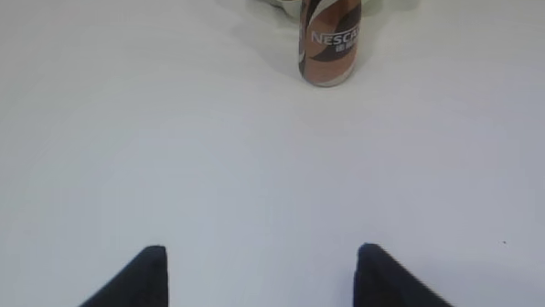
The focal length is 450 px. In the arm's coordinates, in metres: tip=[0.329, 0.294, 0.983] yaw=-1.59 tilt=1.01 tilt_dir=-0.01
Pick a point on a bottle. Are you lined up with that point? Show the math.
Bottle: at (332, 4)
Going straight down, the gripper lands: below the image
Error right in the image ≈ 0.061 m
Error up in the image ≈ 0.292 m
Image right, in the arm's axes = (cos(yaw), sin(yaw)) = (cos(-1.59), sin(-1.59)) = (-0.019, -1.000)
Image up, in the arm's axes = (-sin(yaw), cos(yaw)) = (1.000, -0.019)
Move = error right × image right + error up × image up = 0.061 × (-0.019, -1.000) + 0.292 × (1.000, -0.019) = (0.291, -0.067) m
Target = tip + move = (0.329, 0.294) + (0.291, -0.067) = (0.620, 0.227) m
Distance to move = √(0.291² + (-0.067)²) = 0.299 m
Lined up (within 0.02 m)? 0.299 ≥ 0.02, so no
